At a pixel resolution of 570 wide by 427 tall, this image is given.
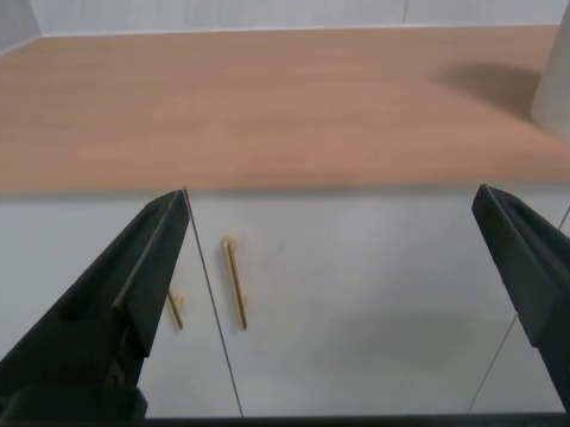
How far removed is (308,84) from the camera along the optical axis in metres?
0.537

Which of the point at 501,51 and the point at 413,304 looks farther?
the point at 501,51

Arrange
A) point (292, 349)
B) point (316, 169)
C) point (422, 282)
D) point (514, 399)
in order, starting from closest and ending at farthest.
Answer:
point (316, 169) < point (422, 282) < point (292, 349) < point (514, 399)

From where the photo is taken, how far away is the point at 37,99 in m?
0.542

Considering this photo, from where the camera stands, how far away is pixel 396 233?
401mm

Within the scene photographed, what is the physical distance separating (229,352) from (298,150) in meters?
0.345

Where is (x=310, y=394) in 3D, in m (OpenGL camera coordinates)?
(0.045, -0.320, -0.670)

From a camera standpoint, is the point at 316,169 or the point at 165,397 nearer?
the point at 316,169

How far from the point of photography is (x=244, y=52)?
26.81 inches

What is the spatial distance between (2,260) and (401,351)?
1.753 feet

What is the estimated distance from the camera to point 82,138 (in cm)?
43.4

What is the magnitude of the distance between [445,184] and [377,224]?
0.080 metres

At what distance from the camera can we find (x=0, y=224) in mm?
407

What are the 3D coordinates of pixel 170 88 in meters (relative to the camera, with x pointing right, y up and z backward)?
(-0.161, 0.176, -0.550)

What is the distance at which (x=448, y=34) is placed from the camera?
745 mm

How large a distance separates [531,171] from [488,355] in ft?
1.177

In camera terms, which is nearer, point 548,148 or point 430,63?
point 548,148

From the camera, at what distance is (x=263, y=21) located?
82.3 centimetres

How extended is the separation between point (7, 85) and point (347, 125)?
0.521 meters

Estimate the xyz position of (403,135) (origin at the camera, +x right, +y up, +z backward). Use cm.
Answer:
(12.6, 8.3, -40.5)

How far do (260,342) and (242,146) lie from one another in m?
0.298

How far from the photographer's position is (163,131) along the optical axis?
438mm

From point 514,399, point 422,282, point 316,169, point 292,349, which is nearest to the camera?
point 316,169
